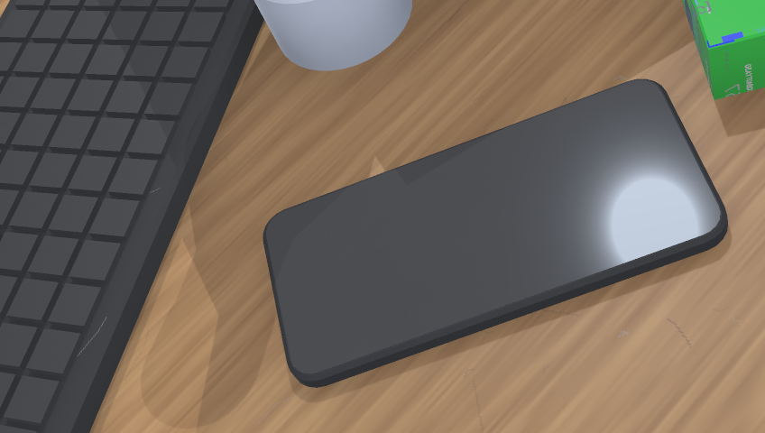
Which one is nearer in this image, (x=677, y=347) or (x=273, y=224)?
(x=677, y=347)

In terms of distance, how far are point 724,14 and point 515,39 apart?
0.290 feet

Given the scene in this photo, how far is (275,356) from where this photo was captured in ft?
1.381

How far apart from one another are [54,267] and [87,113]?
2.99 inches

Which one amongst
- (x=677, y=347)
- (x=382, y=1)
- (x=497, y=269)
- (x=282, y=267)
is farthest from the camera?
(x=382, y=1)

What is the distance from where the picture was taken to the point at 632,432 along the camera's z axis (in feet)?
1.205

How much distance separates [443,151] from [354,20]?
69mm

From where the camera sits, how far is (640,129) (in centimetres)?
41.8

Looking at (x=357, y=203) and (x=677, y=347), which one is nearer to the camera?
(x=677, y=347)

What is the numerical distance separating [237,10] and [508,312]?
0.191m

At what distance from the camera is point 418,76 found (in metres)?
0.474

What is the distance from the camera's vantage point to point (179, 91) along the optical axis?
1.589 ft

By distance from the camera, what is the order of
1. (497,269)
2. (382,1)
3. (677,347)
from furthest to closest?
(382,1) → (497,269) → (677,347)

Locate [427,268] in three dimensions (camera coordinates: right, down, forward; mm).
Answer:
(15, 18, 413)

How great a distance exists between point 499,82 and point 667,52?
0.063 meters

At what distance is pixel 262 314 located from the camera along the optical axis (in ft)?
1.419

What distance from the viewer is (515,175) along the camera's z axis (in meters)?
0.423

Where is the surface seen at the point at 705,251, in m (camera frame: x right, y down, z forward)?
(0.105, 0.011, 0.392)

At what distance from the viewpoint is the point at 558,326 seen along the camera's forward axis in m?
0.395

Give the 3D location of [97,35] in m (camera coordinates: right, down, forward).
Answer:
(-0.122, -0.078, 0.519)

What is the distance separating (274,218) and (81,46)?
137mm

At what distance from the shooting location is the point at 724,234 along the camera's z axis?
39.3 centimetres
